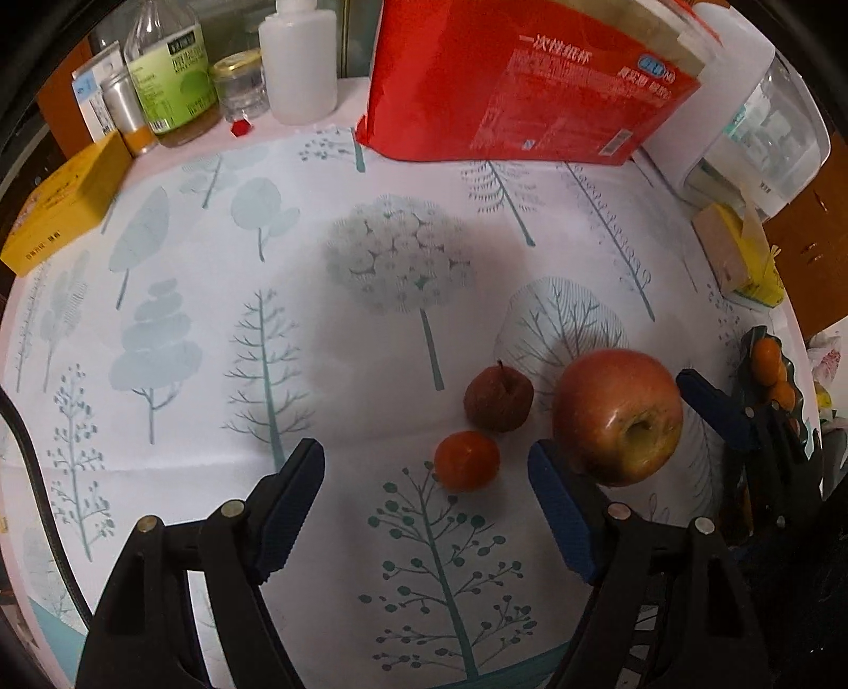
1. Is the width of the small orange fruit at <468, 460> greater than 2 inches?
no
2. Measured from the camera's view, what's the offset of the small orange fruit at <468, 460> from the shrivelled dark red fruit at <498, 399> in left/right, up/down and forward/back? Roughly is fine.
left by 1 inch, down by 1 inch and back by 0 inches
